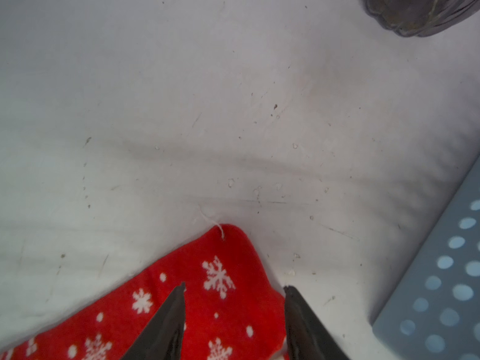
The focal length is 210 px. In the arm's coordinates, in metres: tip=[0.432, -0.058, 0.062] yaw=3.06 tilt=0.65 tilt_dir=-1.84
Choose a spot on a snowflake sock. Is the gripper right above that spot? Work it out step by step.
Snowflake sock: pixel (234, 325)
Spot straight below the gripper: (230, 278)
Error right in the picture ≈ 0.002 m
Error up in the picture ≈ -0.025 m
Picture right, in the arm's axes = (cos(yaw), sin(yaw)) = (cos(3.06), sin(3.06)) = (-0.997, 0.082)
Picture up, in the arm's axes = (-sin(yaw), cos(yaw)) = (-0.082, -0.997)
Move = error right × picture right + error up × picture up = 0.002 × (-0.997, 0.082) + (-0.025) × (-0.082, -0.997) = (0.000, 0.025) m
New position = tip + move = (0.432, -0.058) + (0.000, 0.025) = (0.432, -0.033) m
Length of the move = √(0.000² + 0.025²) = 0.025 m
Lined up (within 0.02 m)? 0.025 ≥ 0.02, so no
